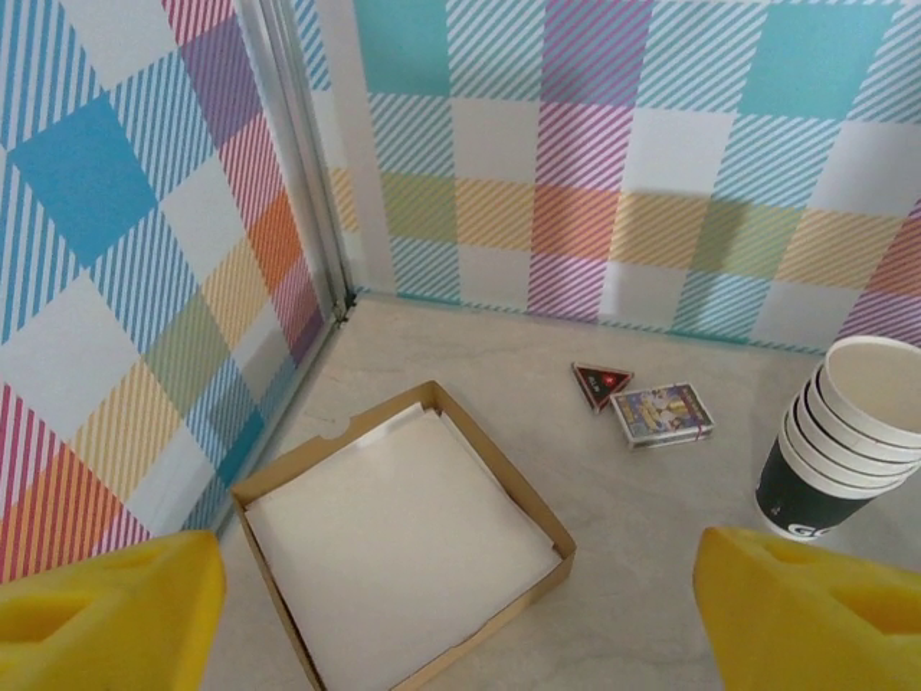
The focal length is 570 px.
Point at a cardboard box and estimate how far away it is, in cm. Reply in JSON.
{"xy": [405, 540], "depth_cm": 47.5}
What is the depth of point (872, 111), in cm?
47.2
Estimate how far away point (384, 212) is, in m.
0.673
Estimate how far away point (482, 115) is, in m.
0.559
